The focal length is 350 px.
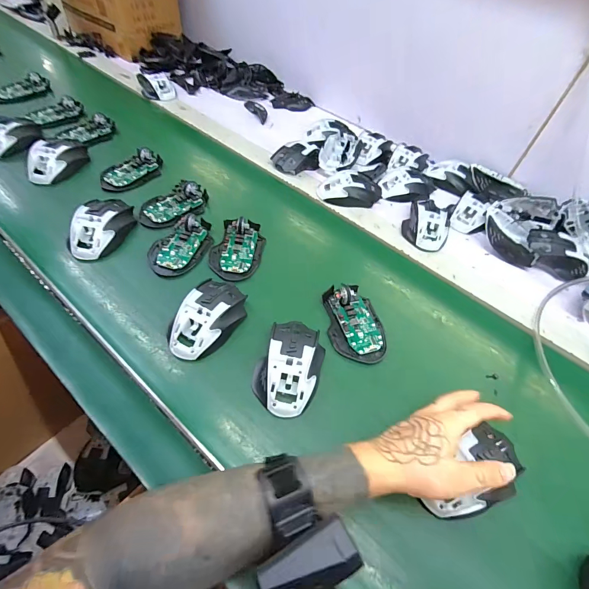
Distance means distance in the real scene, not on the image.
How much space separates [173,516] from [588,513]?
1.335ft

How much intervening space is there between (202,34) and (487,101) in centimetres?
77.3

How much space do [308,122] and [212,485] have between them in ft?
2.414

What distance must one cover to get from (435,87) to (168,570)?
81.5 cm

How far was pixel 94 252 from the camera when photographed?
0.488 m

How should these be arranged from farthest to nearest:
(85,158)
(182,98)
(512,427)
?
(182,98), (85,158), (512,427)

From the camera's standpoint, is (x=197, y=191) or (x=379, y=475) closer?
(x=379, y=475)

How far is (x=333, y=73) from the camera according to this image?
2.573ft

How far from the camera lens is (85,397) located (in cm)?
35.7

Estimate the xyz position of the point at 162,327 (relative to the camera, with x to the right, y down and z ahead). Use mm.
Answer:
(-167, 42, 434)

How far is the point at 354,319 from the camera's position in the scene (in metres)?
0.464

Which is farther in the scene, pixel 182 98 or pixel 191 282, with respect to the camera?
pixel 182 98

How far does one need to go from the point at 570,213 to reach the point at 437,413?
48.8cm

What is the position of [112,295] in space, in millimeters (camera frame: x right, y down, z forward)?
(-243, 1, 460)

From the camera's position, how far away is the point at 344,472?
28.1cm

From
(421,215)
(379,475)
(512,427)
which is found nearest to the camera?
(379,475)

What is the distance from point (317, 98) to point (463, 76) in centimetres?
33.8

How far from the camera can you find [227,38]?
0.907 meters

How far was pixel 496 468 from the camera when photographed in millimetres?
305

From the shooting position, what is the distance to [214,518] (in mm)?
241

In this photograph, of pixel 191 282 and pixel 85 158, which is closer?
pixel 191 282

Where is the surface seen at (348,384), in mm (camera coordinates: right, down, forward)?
(66, 109, 420)

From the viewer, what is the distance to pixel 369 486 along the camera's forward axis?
0.912ft
